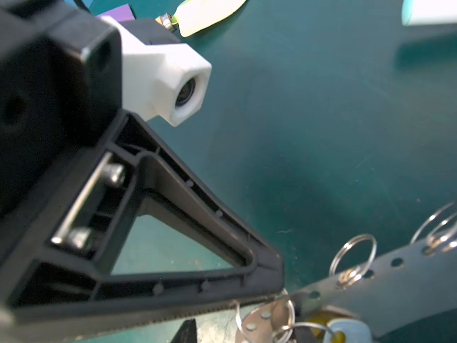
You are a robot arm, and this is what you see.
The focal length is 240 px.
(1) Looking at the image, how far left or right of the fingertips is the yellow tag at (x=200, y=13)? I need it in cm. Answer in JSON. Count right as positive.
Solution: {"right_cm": -4.1}
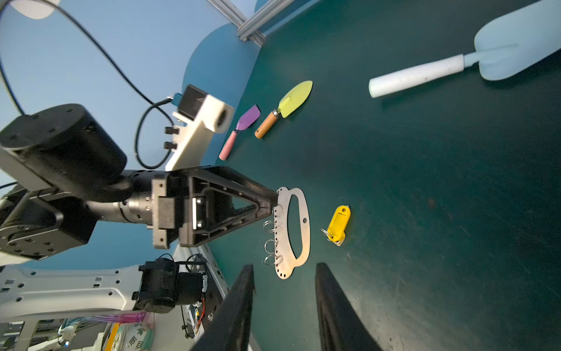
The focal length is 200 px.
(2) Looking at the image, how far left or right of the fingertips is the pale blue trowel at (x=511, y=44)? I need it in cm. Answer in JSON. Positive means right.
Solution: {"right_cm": 23.4}
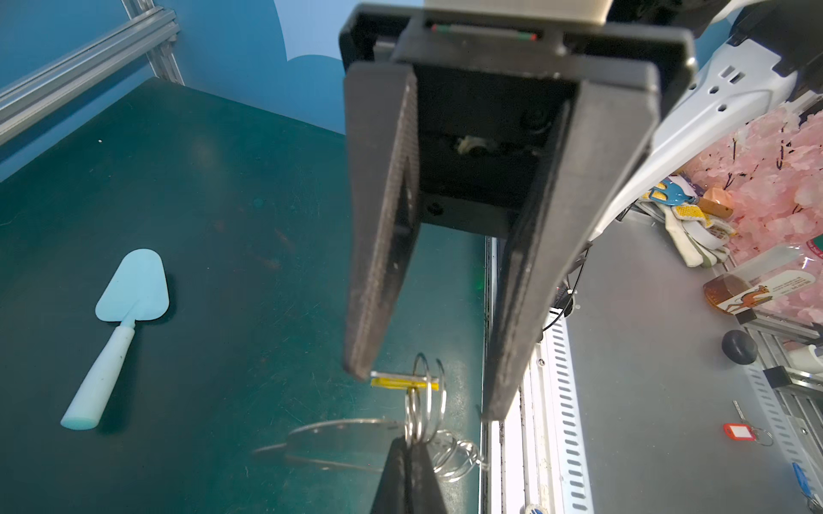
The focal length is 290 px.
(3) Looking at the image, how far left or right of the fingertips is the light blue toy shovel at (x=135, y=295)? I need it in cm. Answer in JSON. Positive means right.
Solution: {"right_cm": -32.4}
